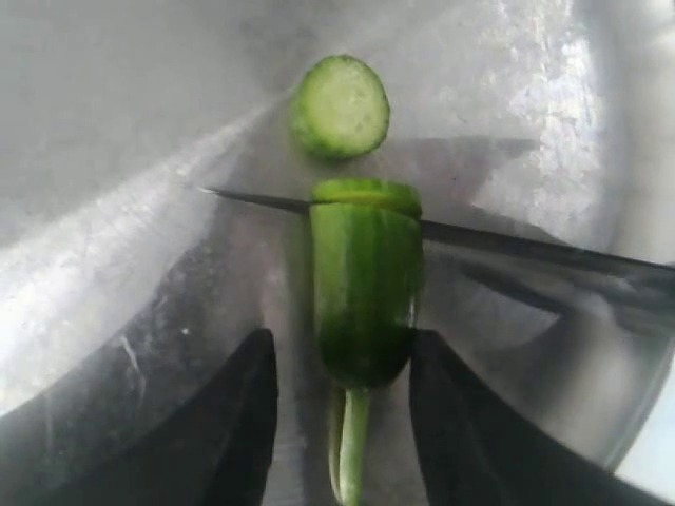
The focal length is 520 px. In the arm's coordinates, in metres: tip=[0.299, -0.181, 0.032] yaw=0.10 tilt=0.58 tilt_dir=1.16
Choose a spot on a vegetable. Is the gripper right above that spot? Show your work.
Vegetable: pixel (363, 294)
Going straight down, the gripper lands at: (343, 368)
Gap right in the image ~ -0.001 m
Gap up in the image ~ 0.016 m
Image right, in the arm's axes = (cos(yaw), sin(yaw)) = (cos(0.10), sin(0.10)) = (0.995, 0.100)
Image up, in the arm's axes = (-sin(yaw), cos(yaw)) = (-0.100, 0.995)
Move = gap right * image right + gap up * image up = -0.001 * (0.995, 0.100) + 0.016 * (-0.100, 0.995) = (-0.003, 0.016) m
Goal = tip + move = (0.299, -0.181) + (-0.003, 0.016) = (0.296, -0.165) m
Distance to move = sqrt((-0.003)**2 + 0.016**2) = 0.016 m
Lined up (within 0.02 m)? 0.016 < 0.02, so yes
